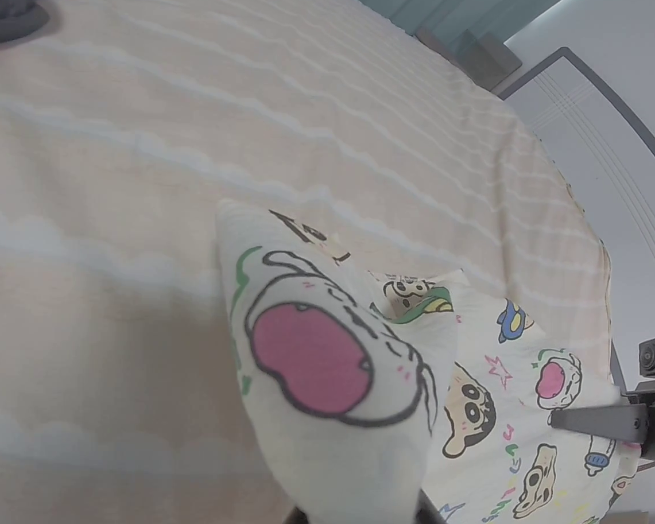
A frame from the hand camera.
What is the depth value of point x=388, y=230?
24.0 centimeters
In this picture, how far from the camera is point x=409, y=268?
23.1 centimeters
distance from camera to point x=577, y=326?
41.5 centimeters
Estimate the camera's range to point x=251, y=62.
25.7 centimeters
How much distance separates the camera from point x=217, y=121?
19.6 centimeters
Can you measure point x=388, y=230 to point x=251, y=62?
20.5 centimeters
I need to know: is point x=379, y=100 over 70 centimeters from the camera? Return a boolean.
false
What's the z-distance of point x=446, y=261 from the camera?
26.9 centimeters
